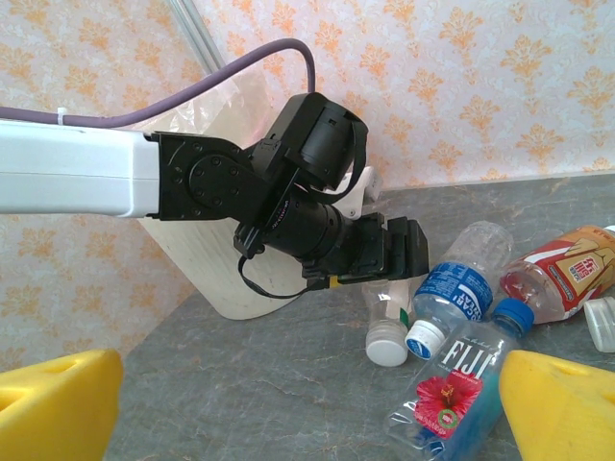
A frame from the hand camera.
To center the Fiji bottle at pixel <451, 396> on the gripper's axis, what sideways and vertical motion is required, in cm? No need to be exact.
10 cm right, 15 cm down

Horizontally speaking, is the bin at pixel <226, 274> right of the tool tip?
No

From the fingertips, how far forward (along the gripper axis) is the Fiji bottle at pixel <451, 396>, in cm? No need to be exact.
12 cm

How much farther forward along the tool axis is the bin at pixel <226, 274> than the fingertips, in cm? No need to be exact.
36 cm

